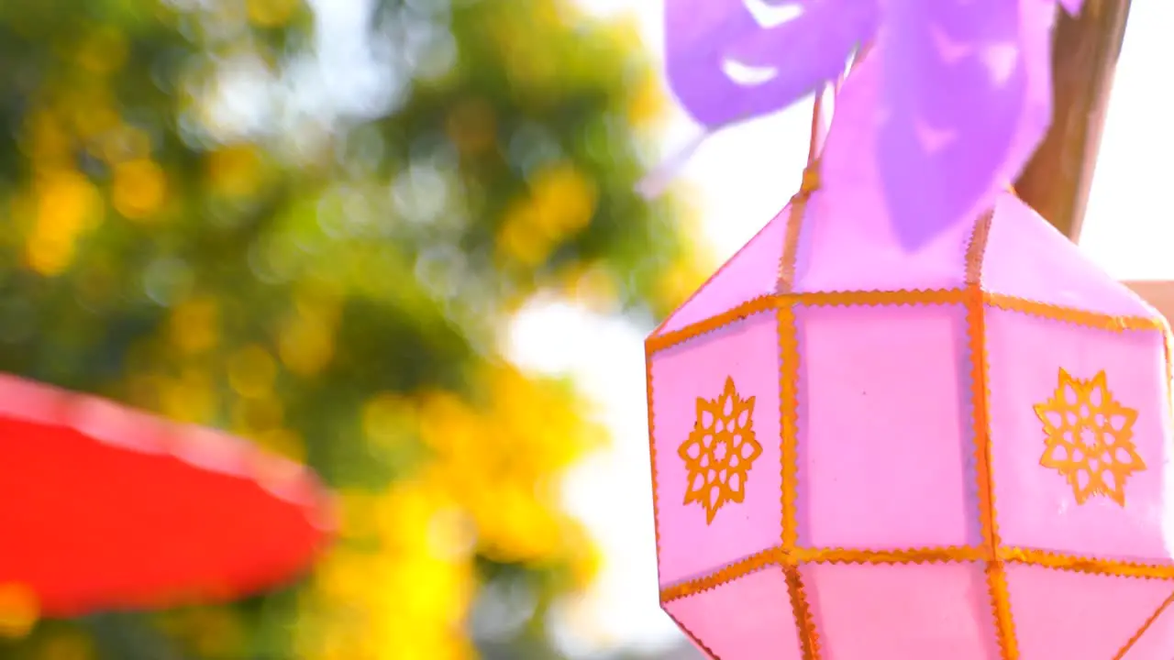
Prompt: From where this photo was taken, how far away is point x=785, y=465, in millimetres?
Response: That's 858 millimetres.

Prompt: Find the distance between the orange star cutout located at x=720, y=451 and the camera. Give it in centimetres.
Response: It's roughly 89 centimetres from the lens.

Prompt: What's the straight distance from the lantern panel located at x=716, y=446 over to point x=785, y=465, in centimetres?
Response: Roughly 4 centimetres.

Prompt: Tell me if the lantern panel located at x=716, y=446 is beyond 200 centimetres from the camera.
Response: no

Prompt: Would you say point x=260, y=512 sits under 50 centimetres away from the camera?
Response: no

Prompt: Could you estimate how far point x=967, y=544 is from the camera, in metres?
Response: Looks like 0.83 metres.

